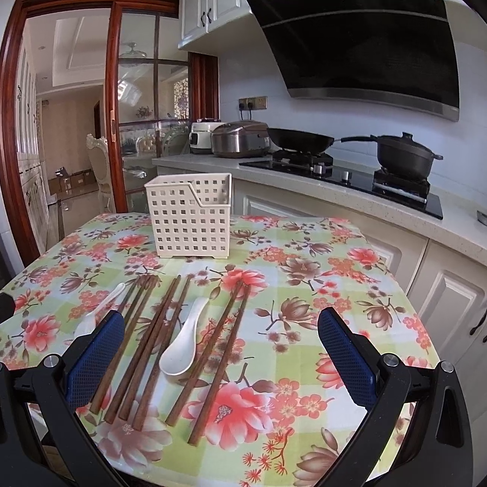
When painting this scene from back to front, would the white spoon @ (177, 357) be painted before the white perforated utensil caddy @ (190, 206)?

No.

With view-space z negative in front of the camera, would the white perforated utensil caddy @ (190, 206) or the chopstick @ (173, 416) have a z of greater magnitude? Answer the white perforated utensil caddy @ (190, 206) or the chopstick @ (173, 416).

The white perforated utensil caddy.

